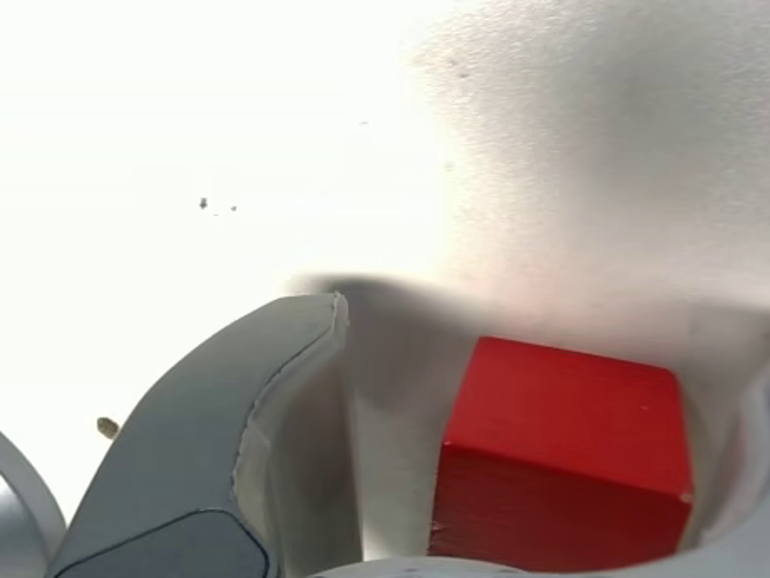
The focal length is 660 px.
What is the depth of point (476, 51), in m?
0.114
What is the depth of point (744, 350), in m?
0.124
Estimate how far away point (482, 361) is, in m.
0.133
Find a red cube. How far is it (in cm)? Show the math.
Location: (566, 461)
Opposite edges: (444, 443), (690, 484)
Apparent size = sqrt((690 - 444)**2 + (484 - 443)**2) = 249 px
Real size ~ 4.0 cm
Depth = focal length * real size / apparent size = 660 * 4.0 / 249 = 10.6 cm
